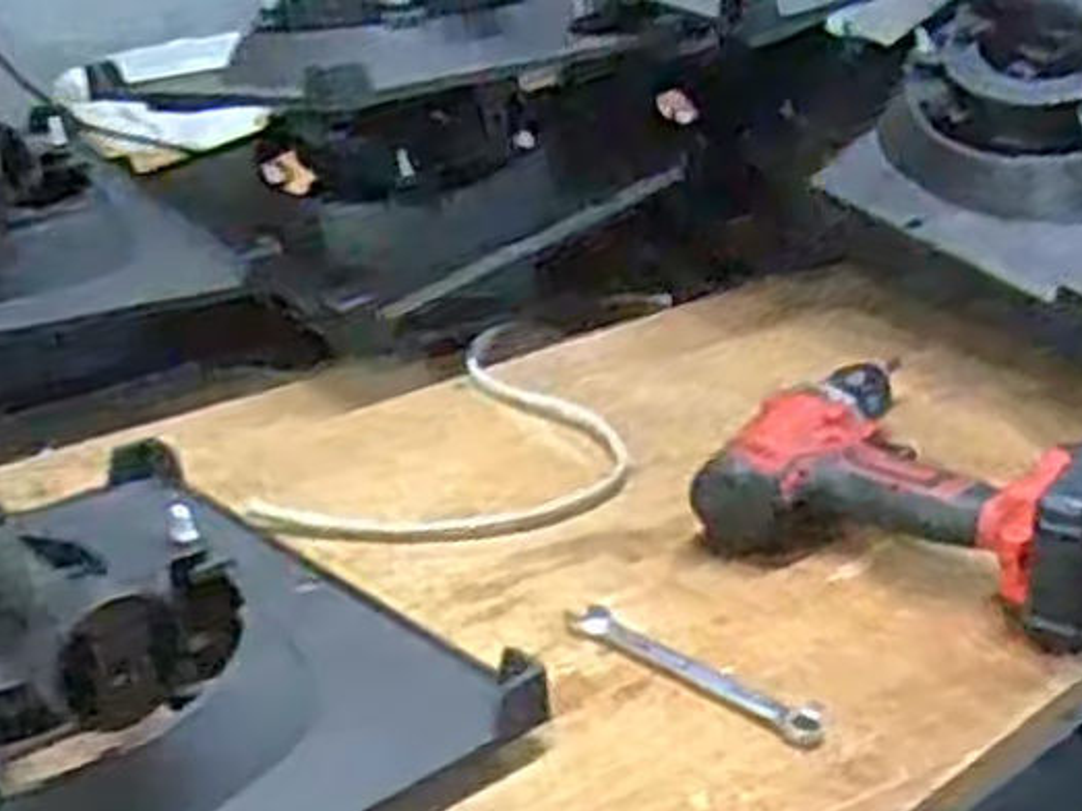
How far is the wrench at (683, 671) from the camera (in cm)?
63.2
